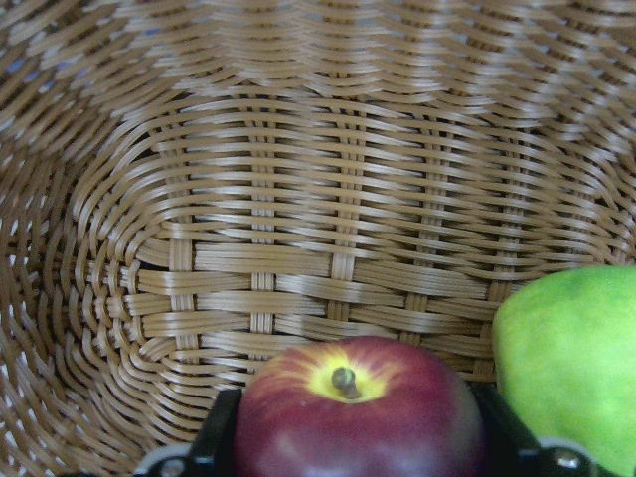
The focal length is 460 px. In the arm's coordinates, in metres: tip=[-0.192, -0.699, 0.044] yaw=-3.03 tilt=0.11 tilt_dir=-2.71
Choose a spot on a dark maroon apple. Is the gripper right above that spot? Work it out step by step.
Dark maroon apple: at (365, 406)
Spot straight below the gripper: (354, 404)
Offset right in the image ≈ -0.002 m
Offset up in the image ≈ 0.013 m
Image right, in the arm's axes = (cos(yaw), sin(yaw)) = (cos(-3.03), sin(-3.03)) = (-0.994, -0.111)
Image up, in the arm's axes = (-sin(yaw), cos(yaw)) = (0.111, -0.994)
Move = offset right × image right + offset up × image up = -0.002 × (-0.994, -0.111) + 0.013 × (0.111, -0.994) = (0.003, -0.013) m
Goal = tip + move = (-0.192, -0.699) + (0.003, -0.013) = (-0.189, -0.712) m
Distance to move = √(0.003² + (-0.013)²) = 0.013 m
Lined up (within 0.02 m)? 0.013 < 0.02, so yes
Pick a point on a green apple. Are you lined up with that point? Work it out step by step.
Green apple: at (563, 333)
Spot straight below the gripper: (354, 404)
Offset right in the image ≈ 0.068 m
Offset up in the image ≈ 0.026 m
Image right, in the arm's axes = (cos(yaw), sin(yaw)) = (cos(-3.03), sin(-3.03)) = (-0.994, -0.111)
Image up, in the arm's axes = (-sin(yaw), cos(yaw)) = (0.111, -0.994)
Move = offset right × image right + offset up × image up = 0.068 × (-0.994, -0.111) + 0.026 × (0.111, -0.994) = (-0.065, -0.033) m
Goal = tip + move = (-0.192, -0.699) + (-0.065, -0.033) = (-0.257, -0.732) m
Distance to move = √((-0.065)² + (-0.033)²) = 0.073 m
Lined up (within 0.02 m)? 0.073 ≥ 0.02, so no
